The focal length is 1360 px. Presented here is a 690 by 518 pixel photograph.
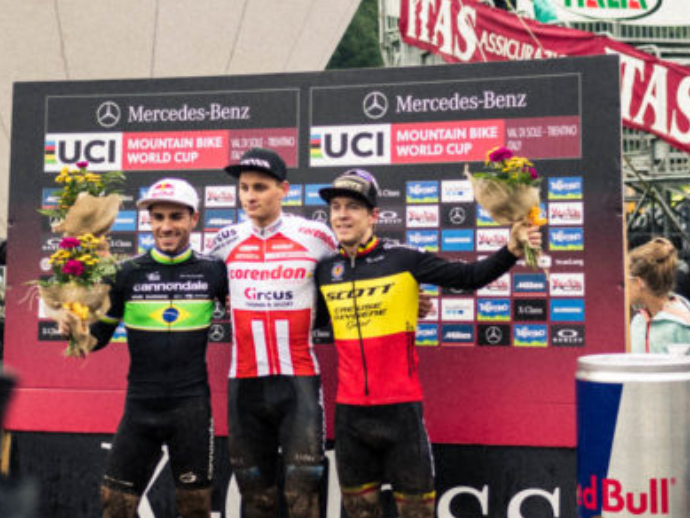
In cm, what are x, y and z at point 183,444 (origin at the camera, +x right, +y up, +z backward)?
(-79, -90, -679)

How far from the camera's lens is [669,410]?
5.99 metres

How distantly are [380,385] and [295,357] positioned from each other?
1.56ft

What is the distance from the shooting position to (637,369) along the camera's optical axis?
601 centimetres

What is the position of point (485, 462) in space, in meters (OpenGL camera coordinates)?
(0.70, -1.01, -6.91)

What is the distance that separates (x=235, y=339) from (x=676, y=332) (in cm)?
249

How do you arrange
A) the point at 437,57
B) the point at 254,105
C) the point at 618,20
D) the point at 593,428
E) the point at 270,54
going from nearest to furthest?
the point at 593,428 < the point at 254,105 < the point at 270,54 < the point at 437,57 < the point at 618,20

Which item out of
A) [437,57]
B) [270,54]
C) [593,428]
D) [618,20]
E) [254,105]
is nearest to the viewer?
[593,428]

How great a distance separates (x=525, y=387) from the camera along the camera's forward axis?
6907mm

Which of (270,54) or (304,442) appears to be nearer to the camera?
(304,442)

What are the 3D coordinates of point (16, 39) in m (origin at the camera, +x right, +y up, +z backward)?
(-2.48, 1.66, -10.25)

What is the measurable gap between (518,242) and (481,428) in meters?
1.10

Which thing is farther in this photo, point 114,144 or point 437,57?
point 437,57

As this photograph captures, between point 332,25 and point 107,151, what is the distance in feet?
14.0

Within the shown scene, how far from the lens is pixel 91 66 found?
1039 centimetres

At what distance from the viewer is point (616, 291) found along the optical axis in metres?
6.81

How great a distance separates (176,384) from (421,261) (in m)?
1.34

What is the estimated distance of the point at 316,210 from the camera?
7424mm

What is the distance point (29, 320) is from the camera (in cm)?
778

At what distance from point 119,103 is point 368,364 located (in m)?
2.39

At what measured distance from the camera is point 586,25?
23160mm

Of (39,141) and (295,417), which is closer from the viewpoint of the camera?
(295,417)

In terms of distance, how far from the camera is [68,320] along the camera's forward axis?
22.5 ft
